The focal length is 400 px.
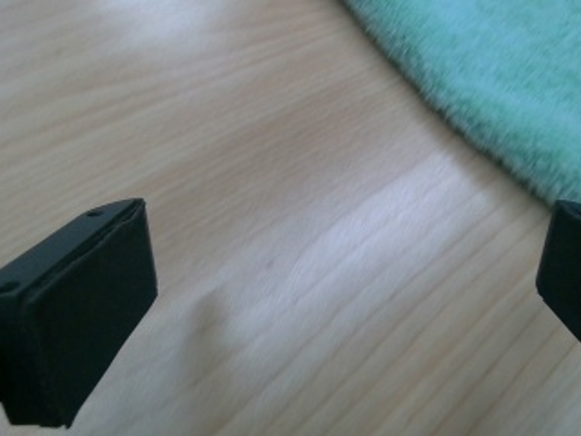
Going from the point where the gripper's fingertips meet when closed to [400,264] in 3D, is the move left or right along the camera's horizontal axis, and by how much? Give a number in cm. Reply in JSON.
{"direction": "right", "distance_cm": 2.2}

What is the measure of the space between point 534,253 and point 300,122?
0.313 ft

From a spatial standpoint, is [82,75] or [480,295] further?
[82,75]

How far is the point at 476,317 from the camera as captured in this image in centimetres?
11.7

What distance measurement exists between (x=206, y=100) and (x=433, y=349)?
0.404 feet

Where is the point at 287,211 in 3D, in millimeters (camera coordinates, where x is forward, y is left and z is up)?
(136, 1, 2)

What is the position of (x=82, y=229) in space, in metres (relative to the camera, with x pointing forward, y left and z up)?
(0.073, 0.037, -0.002)

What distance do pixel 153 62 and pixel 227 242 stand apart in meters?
0.09

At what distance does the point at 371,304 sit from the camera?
121 mm

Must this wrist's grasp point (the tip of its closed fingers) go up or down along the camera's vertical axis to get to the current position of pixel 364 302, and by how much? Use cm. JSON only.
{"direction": "down", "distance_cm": 3.1}

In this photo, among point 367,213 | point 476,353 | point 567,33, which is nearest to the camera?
point 476,353

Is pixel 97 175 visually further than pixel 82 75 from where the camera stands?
No

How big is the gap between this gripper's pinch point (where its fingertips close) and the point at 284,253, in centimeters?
3.2

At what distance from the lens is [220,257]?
0.13 metres

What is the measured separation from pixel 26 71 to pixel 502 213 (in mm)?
196

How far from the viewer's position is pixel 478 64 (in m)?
0.15

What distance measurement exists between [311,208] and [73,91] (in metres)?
0.11

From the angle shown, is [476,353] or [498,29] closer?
[476,353]

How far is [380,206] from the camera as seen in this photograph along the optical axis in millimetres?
135

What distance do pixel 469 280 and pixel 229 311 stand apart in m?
0.08

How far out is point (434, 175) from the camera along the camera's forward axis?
14.0 centimetres

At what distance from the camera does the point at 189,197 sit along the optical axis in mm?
141

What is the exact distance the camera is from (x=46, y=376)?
6.0 cm

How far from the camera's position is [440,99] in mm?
150

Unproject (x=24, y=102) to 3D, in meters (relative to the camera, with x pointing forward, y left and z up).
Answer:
(0.163, 0.105, 0.045)

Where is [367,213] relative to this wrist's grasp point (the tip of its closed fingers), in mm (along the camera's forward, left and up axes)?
(27, -13, -3)

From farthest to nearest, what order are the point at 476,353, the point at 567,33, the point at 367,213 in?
the point at 567,33 > the point at 367,213 > the point at 476,353
